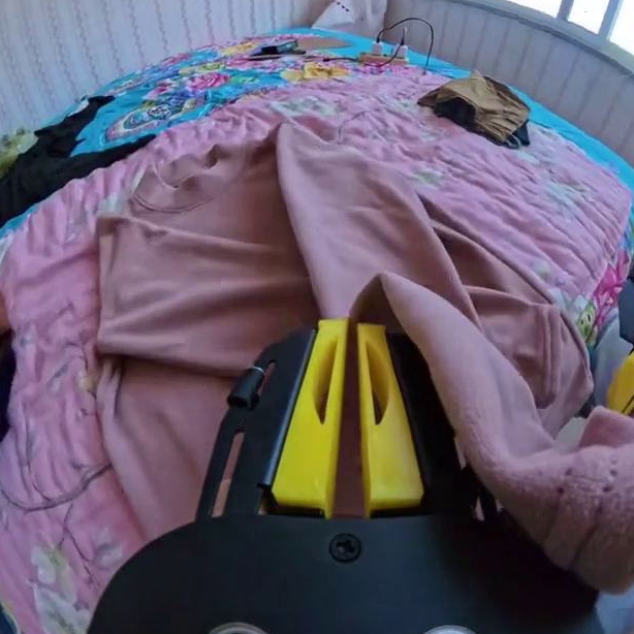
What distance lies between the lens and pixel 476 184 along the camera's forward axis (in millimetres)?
408

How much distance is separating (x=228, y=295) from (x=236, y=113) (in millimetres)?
527

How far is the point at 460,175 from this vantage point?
0.42m

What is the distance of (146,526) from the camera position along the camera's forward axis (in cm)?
19.3

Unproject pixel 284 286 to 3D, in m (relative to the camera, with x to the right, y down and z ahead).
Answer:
(-0.032, -0.030, 0.283)

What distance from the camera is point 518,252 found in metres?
0.33

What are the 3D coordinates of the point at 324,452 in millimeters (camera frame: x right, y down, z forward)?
(1, 35, 70)

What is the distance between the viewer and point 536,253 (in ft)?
1.09

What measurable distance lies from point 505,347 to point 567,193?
452mm

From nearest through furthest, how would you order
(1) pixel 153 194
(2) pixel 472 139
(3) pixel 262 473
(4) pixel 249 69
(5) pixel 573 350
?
(3) pixel 262 473 < (5) pixel 573 350 < (1) pixel 153 194 < (2) pixel 472 139 < (4) pixel 249 69

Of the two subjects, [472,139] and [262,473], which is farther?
[472,139]

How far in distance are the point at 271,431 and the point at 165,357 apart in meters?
0.23

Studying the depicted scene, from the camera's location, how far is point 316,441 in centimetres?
7.3

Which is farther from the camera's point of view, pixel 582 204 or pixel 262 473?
pixel 582 204

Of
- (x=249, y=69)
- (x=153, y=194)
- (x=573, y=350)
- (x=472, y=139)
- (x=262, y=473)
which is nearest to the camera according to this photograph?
(x=262, y=473)

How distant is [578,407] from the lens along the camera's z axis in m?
0.27

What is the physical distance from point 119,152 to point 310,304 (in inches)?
24.33

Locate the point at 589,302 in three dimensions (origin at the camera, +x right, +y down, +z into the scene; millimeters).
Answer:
(399, -24, 308)

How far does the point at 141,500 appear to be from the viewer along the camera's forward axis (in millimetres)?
204

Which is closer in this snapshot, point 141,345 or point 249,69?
point 141,345

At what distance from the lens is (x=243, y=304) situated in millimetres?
283

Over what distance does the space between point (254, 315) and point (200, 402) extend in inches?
3.75

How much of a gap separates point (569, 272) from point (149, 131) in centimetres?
90.9
